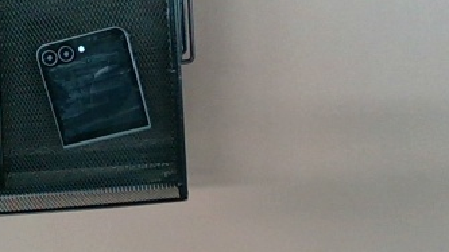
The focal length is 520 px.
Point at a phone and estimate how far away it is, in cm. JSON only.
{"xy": [91, 77], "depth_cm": 40.2}
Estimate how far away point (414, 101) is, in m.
0.550
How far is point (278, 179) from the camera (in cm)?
57.1
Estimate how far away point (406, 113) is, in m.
0.553
